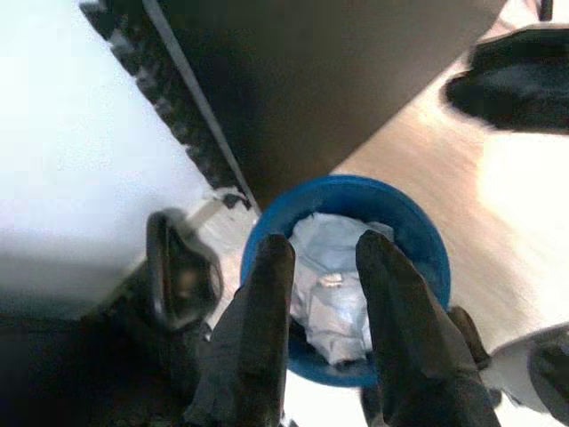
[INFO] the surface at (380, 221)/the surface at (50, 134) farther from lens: The surface at (380, 221).
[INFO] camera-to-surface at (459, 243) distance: 731 millimetres.
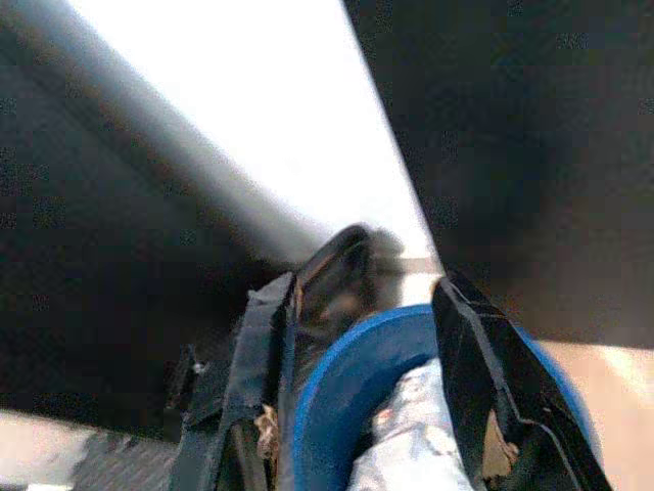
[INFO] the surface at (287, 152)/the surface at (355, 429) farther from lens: The surface at (287, 152).
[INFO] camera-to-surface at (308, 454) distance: 452 millimetres.
